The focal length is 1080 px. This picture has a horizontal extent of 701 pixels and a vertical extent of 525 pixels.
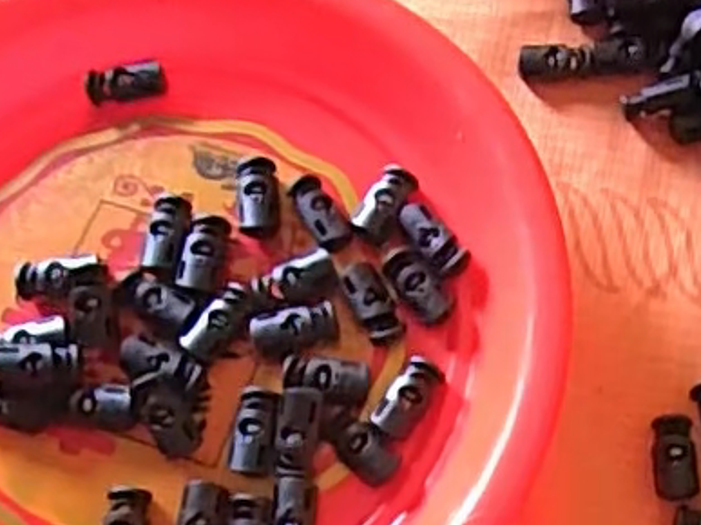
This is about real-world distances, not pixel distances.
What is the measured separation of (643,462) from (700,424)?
0.022 m

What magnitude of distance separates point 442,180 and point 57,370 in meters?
0.140

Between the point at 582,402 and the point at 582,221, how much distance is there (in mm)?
68

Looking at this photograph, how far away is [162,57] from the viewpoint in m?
0.402

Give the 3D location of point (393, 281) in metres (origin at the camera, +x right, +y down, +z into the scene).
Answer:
(0.015, 0.006, 0.359)

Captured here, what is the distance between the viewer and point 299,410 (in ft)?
1.098

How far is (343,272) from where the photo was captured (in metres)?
0.358

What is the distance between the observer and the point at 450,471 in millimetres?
332

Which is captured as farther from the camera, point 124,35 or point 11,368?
point 124,35

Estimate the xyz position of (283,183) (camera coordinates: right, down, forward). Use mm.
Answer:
(-22, -27, 377)

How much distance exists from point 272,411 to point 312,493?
28mm

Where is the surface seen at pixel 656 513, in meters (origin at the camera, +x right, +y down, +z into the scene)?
(0.099, 0.081, 0.336)

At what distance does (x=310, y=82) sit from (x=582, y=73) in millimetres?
101

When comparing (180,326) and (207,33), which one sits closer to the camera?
(180,326)

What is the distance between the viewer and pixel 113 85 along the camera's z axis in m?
0.403

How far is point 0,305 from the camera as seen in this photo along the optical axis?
382 mm

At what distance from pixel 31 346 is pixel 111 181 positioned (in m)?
0.069

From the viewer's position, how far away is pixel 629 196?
1.257 ft

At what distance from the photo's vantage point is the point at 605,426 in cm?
34.9

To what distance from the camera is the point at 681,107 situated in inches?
15.01
